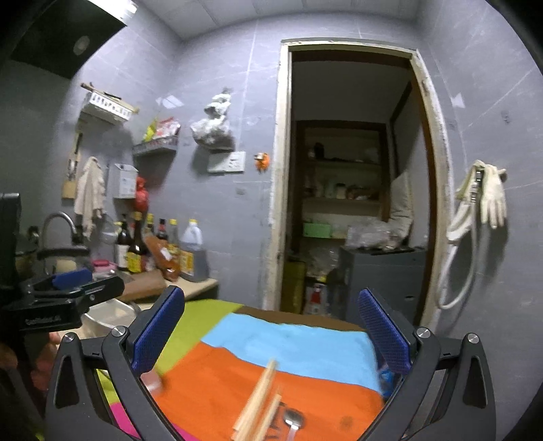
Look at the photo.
> Let me check the distance from pixel x=177, y=270 to pixel x=337, y=250. Use m.
Straight line: 1.51 metres.
> Determine the distance from pixel x=336, y=294 to pixel x=423, y=100. Use m.
Approximately 1.46 metres.
> what depth is pixel x=144, y=165 at
Use m.
About 0.99 metres.
> Looking at this photo, is pixel x=336, y=294 or pixel x=177, y=270 farther from where the picture was taken?
Pixel x=336, y=294 is further.
> How far away does pixel x=337, y=250 sit from the point where this was shot? Use m.
Estimated at 1.90 metres.
> Judging by depth only, is pixel x=423, y=100 nearer to the viewer than pixel x=390, y=200?
yes
> Please give distance of pixel x=313, y=130 from pixel x=144, y=165. Use m.
I get 1.73 metres.
